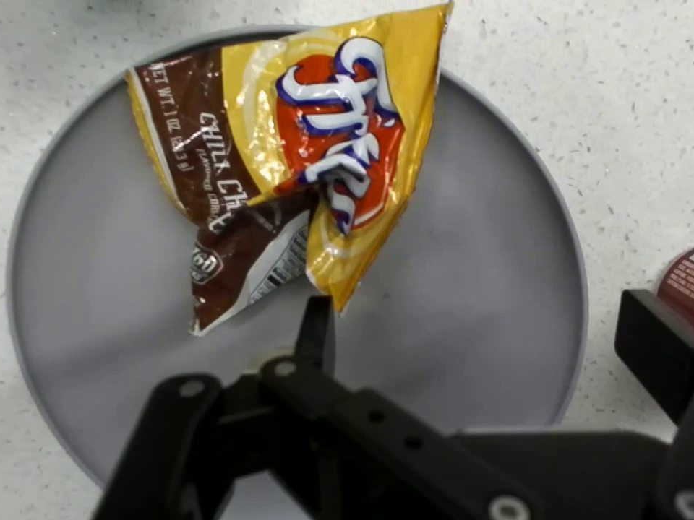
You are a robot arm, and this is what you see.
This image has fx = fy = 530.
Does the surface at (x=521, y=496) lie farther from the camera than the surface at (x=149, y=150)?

No.

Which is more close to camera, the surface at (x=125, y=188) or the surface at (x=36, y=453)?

The surface at (x=125, y=188).

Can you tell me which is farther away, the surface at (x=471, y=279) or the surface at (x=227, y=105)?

The surface at (x=471, y=279).

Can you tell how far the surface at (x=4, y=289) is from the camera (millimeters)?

268 millimeters.

